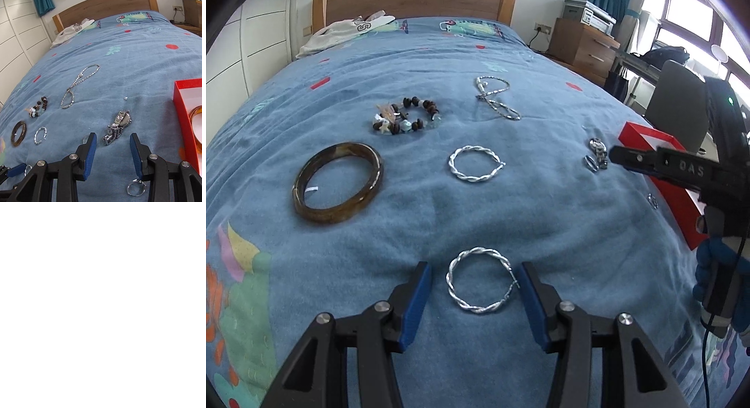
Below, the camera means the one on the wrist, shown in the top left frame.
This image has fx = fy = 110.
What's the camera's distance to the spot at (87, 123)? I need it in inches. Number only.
6.5
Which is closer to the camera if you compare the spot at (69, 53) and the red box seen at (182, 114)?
red box seen at (182, 114)
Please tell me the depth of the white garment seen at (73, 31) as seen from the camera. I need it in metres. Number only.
1.096
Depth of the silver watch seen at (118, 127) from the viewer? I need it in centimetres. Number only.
14.2
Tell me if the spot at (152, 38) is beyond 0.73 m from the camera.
No
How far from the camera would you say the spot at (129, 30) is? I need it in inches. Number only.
22.5
